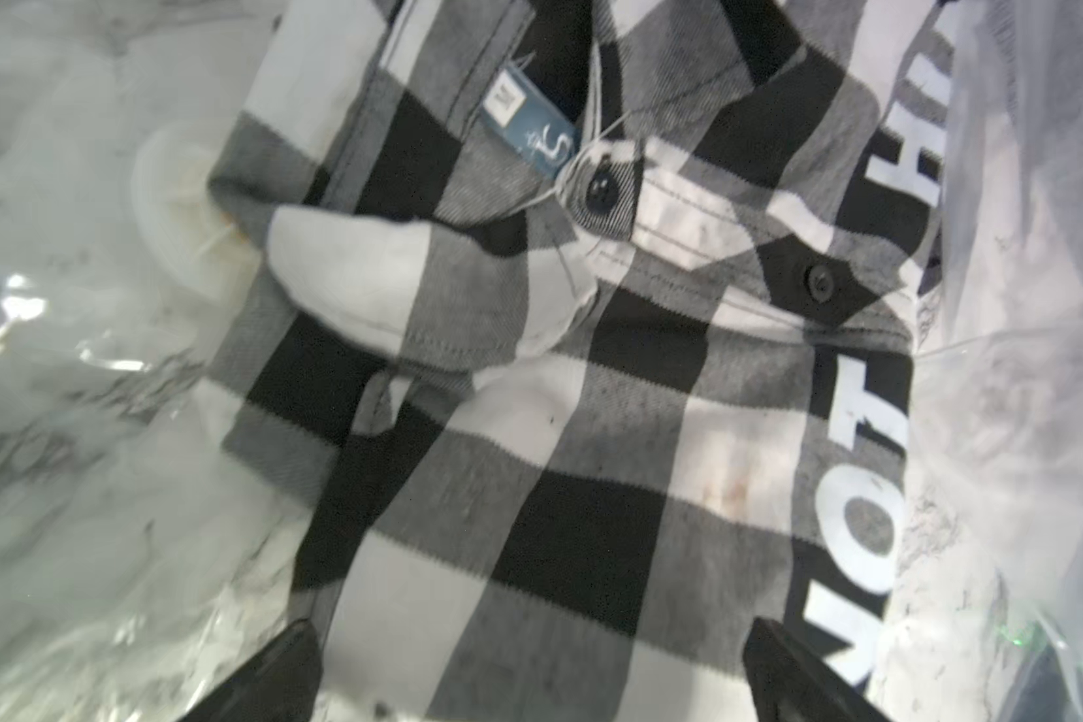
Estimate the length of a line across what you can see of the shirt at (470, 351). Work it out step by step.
True size ≈ 21.0 cm
Edge pixels: (228, 332), (909, 386)
Apparent size = √((909 - 228)² + (386 - 332)²) = 683 px
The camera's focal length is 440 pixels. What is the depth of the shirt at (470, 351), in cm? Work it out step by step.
Depth = focal length × true size / apparent size = 440 × 21.0 / 683 = 13.5 cm
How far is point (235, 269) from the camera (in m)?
0.143
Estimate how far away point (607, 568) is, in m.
0.112
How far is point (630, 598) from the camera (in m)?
0.109
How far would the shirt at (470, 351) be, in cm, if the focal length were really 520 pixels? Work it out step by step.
Depth = focal length × true size / apparent size = 520 × 21.0 / 683 = 16.0 cm
